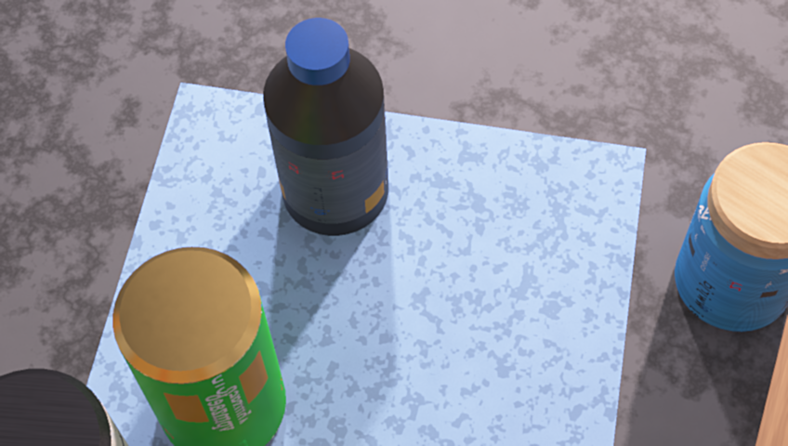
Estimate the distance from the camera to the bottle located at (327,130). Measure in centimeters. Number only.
64
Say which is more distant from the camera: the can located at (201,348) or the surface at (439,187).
surface at (439,187)
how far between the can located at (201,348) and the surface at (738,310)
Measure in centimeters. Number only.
28
